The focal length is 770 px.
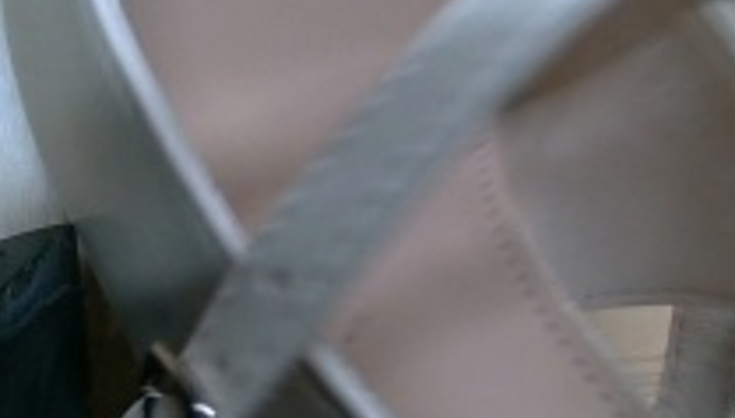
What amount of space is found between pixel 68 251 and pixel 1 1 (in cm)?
4.1

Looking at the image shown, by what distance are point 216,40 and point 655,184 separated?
0.188ft

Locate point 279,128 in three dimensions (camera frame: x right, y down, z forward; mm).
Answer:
(-12, -11, 103)

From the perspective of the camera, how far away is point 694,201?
0.269ft

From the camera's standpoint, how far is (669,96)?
82 mm

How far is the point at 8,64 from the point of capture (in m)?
0.107

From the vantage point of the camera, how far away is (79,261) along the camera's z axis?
9.2 cm

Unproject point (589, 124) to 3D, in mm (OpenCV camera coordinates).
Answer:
(25, -9, 88)

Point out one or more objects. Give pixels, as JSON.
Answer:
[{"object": "white sandal", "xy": [574, 360]}]

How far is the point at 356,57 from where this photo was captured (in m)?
0.106

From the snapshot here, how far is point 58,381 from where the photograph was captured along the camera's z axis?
0.083 m

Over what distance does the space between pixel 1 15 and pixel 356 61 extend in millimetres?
50

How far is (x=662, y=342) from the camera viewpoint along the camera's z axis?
0.437ft

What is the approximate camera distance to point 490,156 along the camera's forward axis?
96mm

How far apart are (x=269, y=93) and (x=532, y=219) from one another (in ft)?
0.126
